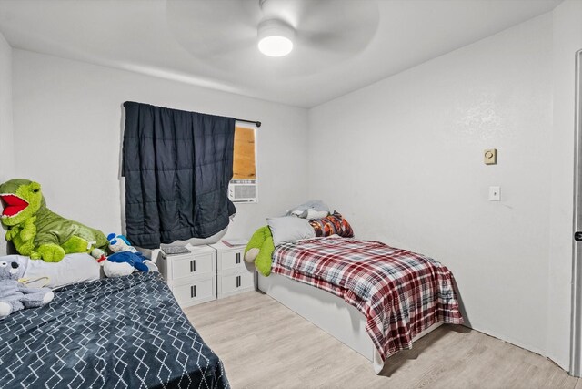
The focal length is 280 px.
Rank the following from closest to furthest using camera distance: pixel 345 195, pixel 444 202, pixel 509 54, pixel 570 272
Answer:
pixel 570 272 < pixel 509 54 < pixel 444 202 < pixel 345 195

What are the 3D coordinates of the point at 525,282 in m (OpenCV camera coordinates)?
(1.80, 0.68, 2.18)

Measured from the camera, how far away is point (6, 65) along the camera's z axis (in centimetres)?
234

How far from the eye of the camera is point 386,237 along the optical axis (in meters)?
3.25

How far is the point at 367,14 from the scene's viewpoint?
1.96 m

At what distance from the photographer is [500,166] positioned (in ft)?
7.54

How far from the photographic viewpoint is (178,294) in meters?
2.95

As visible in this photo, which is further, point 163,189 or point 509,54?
point 163,189

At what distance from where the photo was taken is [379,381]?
6.08 feet

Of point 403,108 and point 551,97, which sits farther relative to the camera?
point 403,108

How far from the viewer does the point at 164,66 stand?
2828 millimetres

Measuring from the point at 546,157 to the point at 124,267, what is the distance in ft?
10.9

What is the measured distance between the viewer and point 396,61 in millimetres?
2760

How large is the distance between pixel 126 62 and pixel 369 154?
2.75 m

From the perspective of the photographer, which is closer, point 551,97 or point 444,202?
point 551,97

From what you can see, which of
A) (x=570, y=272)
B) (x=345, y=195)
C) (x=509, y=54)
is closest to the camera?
(x=570, y=272)

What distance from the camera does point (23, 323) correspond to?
149 cm

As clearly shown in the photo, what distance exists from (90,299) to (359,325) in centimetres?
187

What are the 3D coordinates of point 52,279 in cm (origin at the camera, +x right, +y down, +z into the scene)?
(-168, 59, 199)

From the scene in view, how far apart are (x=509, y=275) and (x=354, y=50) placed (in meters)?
2.25

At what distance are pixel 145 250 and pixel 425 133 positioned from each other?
3.19 m

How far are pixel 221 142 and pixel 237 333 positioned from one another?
2139 millimetres

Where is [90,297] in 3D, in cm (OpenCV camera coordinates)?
(-131, 67, 185)
